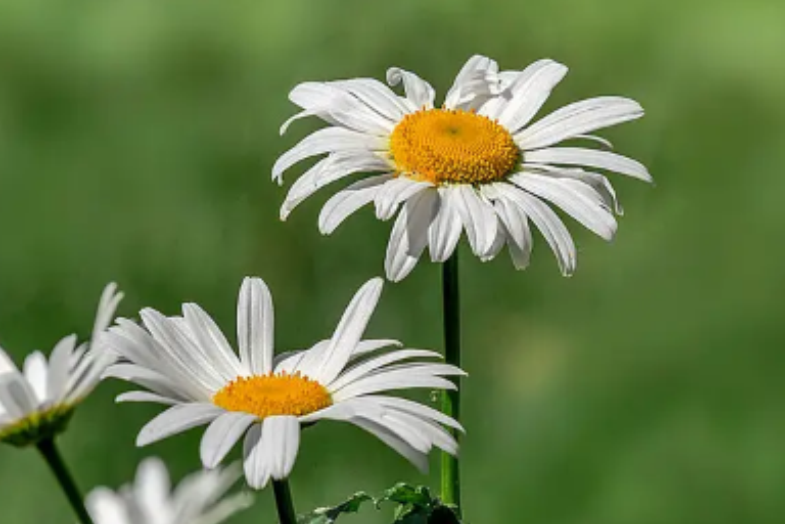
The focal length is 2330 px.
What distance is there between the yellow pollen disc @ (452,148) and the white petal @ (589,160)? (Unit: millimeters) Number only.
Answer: 19
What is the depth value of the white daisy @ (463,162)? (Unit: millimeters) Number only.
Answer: 316
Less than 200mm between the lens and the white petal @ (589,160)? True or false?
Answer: false
